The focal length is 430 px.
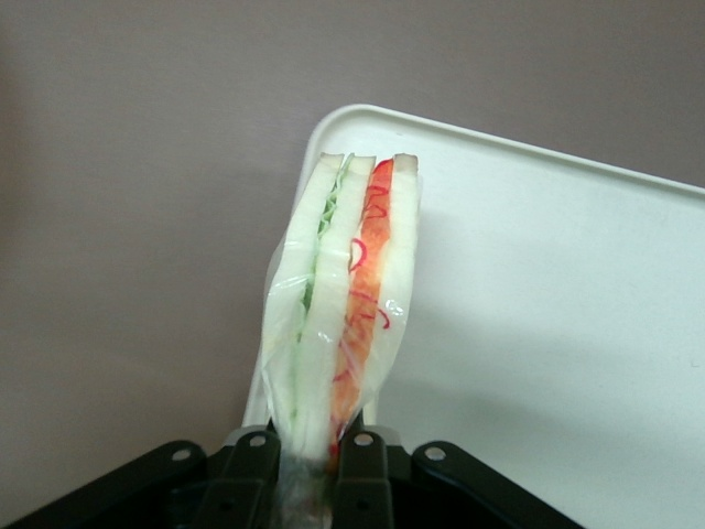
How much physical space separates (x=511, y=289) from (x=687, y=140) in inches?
5.55

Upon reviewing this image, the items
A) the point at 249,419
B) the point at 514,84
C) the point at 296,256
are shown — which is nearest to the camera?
the point at 296,256

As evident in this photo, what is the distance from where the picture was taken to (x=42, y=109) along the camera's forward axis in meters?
0.295

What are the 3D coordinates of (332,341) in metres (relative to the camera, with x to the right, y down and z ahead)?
(-0.007, 0.022, 0.131)

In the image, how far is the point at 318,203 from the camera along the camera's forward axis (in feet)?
0.540

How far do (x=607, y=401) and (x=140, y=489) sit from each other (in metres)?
0.288

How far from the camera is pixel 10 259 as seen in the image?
308 millimetres

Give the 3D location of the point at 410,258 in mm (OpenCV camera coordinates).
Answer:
(19, -4, 149)

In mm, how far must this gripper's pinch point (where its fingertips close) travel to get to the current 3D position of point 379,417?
142

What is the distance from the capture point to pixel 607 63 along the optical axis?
264mm

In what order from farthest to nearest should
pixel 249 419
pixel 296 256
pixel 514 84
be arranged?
pixel 249 419 → pixel 514 84 → pixel 296 256

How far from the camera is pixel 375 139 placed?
27.6cm

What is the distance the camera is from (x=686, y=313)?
27.3 centimetres

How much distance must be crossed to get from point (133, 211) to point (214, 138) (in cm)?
7.7

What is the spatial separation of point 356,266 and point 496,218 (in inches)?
6.43

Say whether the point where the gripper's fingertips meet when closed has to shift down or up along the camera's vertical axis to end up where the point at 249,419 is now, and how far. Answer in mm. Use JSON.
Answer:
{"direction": "down", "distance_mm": 51}

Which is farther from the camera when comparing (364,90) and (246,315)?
(246,315)

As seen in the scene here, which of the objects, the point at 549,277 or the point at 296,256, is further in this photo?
the point at 549,277

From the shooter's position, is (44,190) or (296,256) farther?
(44,190)

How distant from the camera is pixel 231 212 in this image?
29.2 centimetres

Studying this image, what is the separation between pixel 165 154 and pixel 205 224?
0.054 metres

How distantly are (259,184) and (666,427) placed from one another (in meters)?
0.316

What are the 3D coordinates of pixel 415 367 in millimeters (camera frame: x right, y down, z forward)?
(41, 65, 287)

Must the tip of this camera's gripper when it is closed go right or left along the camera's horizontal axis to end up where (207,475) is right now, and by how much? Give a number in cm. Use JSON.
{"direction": "left", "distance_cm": 2.6}

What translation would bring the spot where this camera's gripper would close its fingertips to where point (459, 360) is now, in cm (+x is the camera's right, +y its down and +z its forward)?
(8.2, 0.8, 12.1)

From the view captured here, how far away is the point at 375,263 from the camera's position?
0.473 ft

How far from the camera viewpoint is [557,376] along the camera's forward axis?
0.282m
